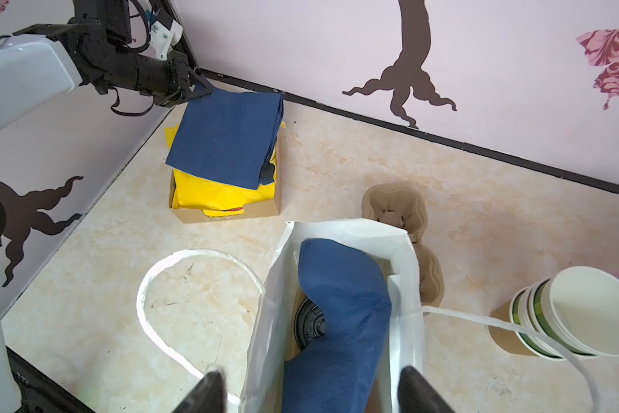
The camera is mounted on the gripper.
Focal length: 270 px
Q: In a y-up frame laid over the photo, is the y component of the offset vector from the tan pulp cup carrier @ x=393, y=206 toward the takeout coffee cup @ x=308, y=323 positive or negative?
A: Negative
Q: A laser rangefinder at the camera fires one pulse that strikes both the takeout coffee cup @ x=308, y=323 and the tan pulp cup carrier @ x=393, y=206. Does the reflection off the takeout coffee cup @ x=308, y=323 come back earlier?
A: Yes
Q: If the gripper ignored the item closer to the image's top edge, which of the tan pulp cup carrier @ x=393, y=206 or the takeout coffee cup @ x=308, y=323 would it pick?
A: The takeout coffee cup
